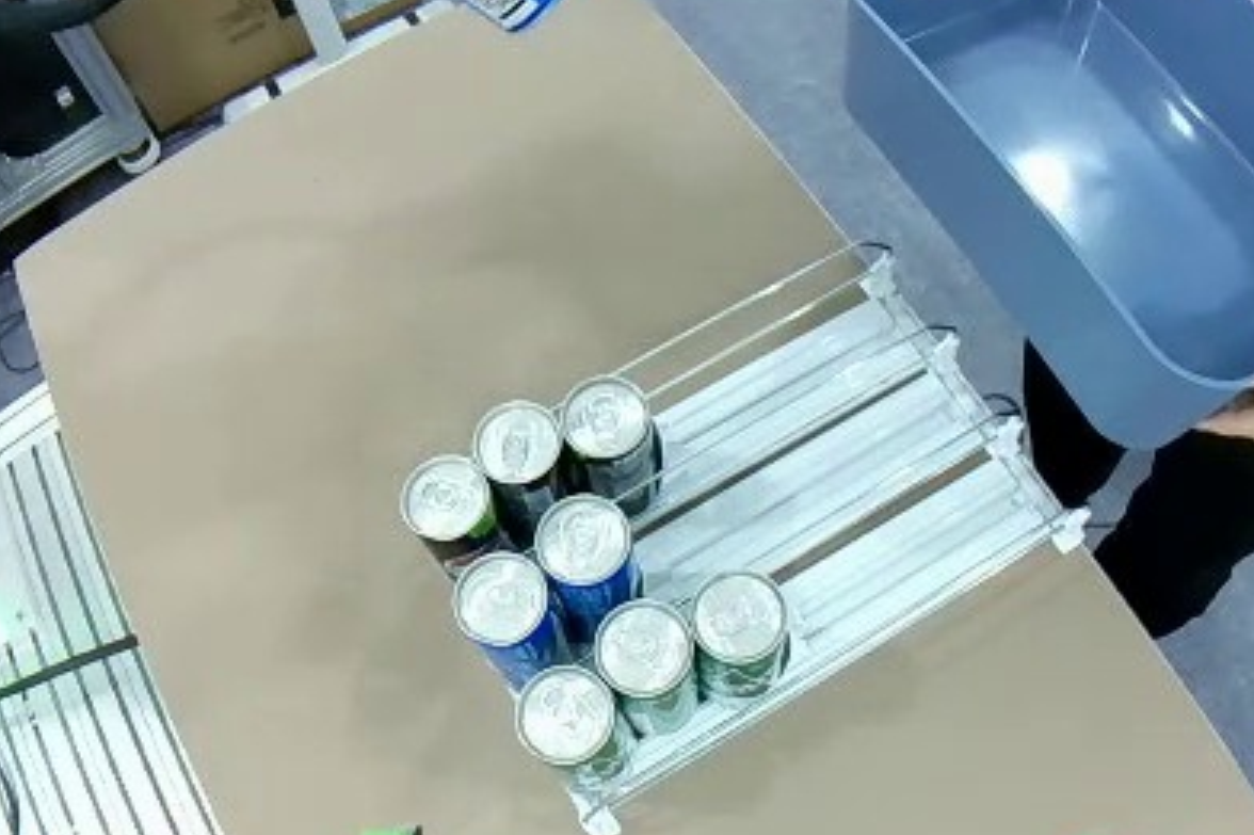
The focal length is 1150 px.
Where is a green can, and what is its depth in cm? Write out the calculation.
Pixel: (740, 609)
Edges: (695, 635), (788, 635)
Size in the image = 788 − 695 = 93 px
True size ≈ 4.8 cm
Depth = focal length × true size ÷ size in the image = 1150 × 4.8 ÷ 93 = 59.4 cm
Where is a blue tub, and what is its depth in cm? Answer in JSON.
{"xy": [1146, 164], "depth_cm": 58.4}
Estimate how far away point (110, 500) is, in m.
0.780
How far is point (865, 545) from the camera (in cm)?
75.1
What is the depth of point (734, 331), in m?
0.811
